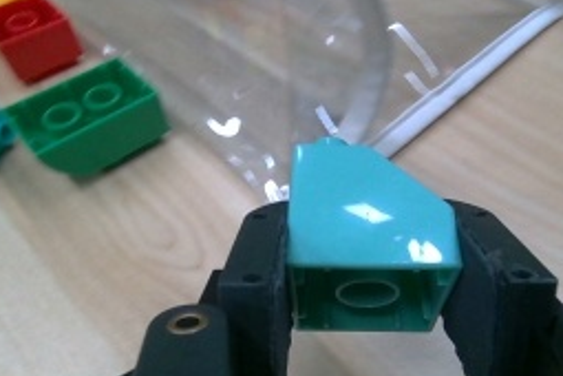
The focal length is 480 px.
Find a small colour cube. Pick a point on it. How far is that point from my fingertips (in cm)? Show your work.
Where the fingertips would meet: pixel (364, 234), depth ≈ 11.2 cm
Small colour cube: pixel (91, 120), depth ≈ 18.0 cm
Ahead = object depth - fingertip depth = 18.0 - 11.2 = 6.8 cm
Right of the fingertips ≈ -9.7 cm
Down from the fingertips ≈ -3.9 cm
Distance = √(ahead² + right² + down²) = √(6.8² + (-9.7)² + (-3.9)²) = 12.5 cm
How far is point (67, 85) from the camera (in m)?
0.18
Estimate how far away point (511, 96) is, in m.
0.21
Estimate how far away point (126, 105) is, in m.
0.19
